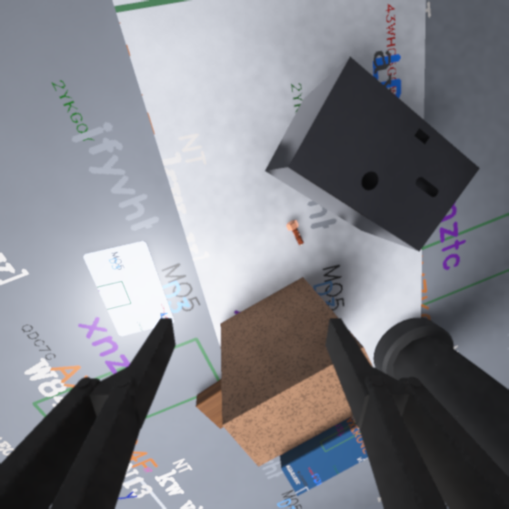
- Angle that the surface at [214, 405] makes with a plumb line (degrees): 90
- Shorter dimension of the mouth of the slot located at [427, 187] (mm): 6
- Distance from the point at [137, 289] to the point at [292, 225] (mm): 154
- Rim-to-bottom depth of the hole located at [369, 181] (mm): 17
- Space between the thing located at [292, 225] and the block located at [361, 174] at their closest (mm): 22
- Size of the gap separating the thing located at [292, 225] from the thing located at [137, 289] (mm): 125
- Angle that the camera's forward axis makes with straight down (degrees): 19
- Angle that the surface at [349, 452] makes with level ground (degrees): 16
